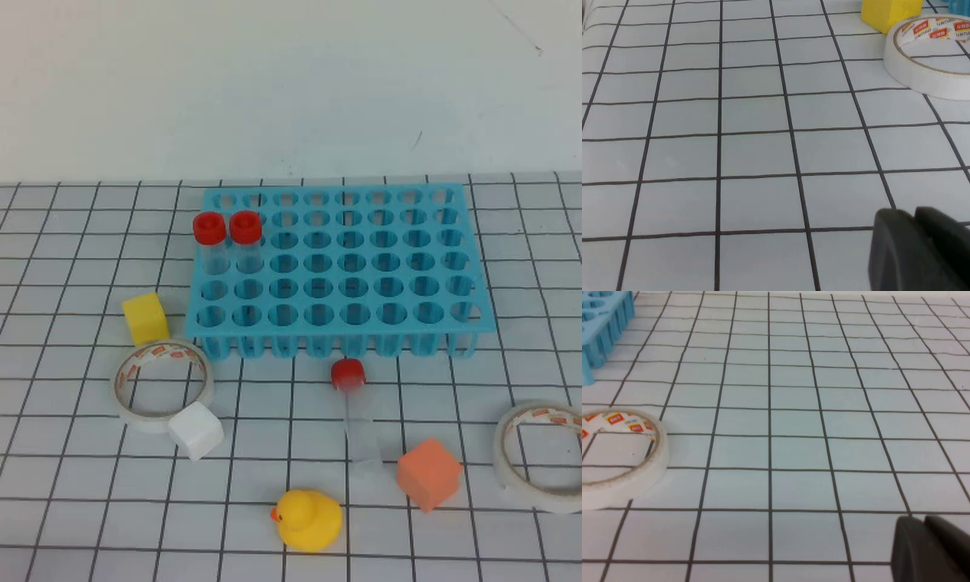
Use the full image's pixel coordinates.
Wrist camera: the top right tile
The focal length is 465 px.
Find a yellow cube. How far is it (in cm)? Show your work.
Location: (893, 1)
Endpoints: (863, 0), (921, 8)
Size in the image = √((921 − 863)² + (8 − 0)²) = 59 px
Physical size ≈ 5.1 cm
Distance from the camera = focal length × physical size / size in the image = 465 × 5.1 / 59 = 40.2 cm
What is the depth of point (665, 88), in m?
0.381
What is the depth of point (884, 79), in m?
0.373
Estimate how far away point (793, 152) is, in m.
0.315
